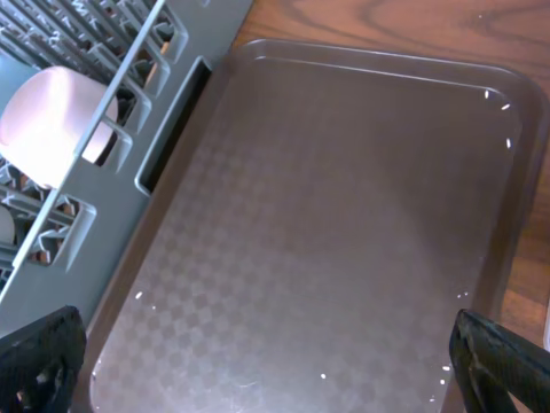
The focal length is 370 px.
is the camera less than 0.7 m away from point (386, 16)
Yes.
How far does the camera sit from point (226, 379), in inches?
12 in.
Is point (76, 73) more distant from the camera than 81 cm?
No.
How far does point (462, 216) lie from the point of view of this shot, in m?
0.29 m.
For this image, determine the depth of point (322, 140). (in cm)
34 cm.
